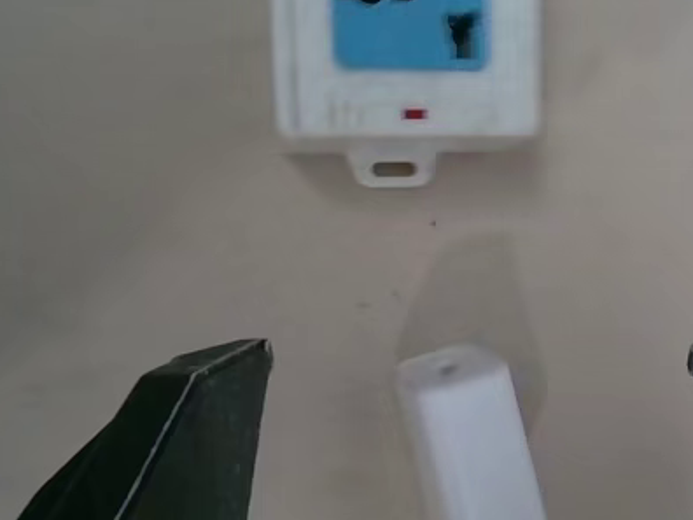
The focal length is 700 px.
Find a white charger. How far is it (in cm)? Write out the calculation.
Location: (475, 459)
Edge pixels: (420, 475), (529, 448)
Size in pixels = sqrt((529 - 420)^2 + (475 - 448)^2) = 112 px
Actual size: about 2.8 cm
Distance = focal length * actual size / size in pixels = 700 * 2.8 / 112 = 17.5 cm
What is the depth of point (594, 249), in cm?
20.8
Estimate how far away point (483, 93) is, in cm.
15.9
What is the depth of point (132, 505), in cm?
6.1
